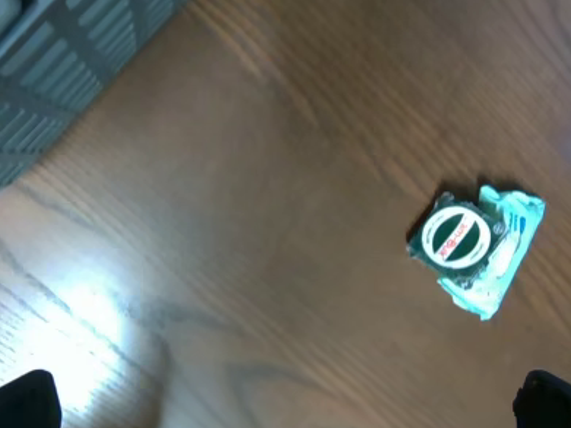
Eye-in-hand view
how far is the point at (453,354) from the point at (386,351) in real life
Answer:
7.1 cm.
how far is the point at (498,9) from the point at (196,195) in real life
Answer:
32.6 cm.
how far is the point at (411,46) from the point at (396,323) in real life
Answer:
25.3 cm.
Work out how far the point at (386,351) is from the camera's viewpoint.
Answer:
44.2 cm.
depth from camera for the point at (498,9)
Answer:
44.5 cm.
Find the distance between the point at (411,46) and the camera.
Answer:
42.9 cm.
Distance of the point at (453,354) from camera < 21 cm?
Answer:
No.
